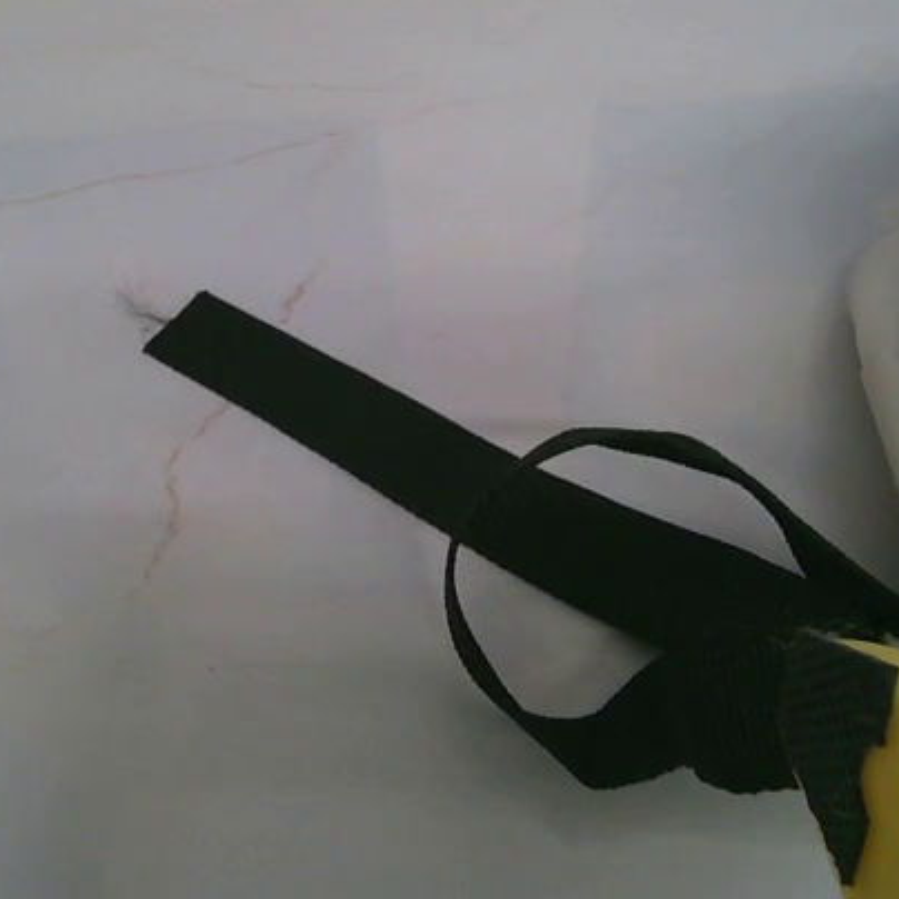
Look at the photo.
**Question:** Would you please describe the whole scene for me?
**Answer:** A black woven strap lies diagonally across a pale surface with thin, reddish-brown vein-like lines. A thinner black band curves in a loop around it, and one end of the strap has some frayed threads. Something yellow shows at the lower right, and part of a whitish object is at the right edge.

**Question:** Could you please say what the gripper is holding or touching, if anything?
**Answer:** No gripper is clearly visible, so I can't tell.

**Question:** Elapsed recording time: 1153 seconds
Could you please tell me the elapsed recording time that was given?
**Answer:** The elapsed recording time given is 1153 seconds.

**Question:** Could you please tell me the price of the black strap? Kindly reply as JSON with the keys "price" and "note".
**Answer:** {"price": null, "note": "The price can't be told from the photo."}

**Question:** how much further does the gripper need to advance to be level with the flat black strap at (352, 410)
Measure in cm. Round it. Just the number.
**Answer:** 12

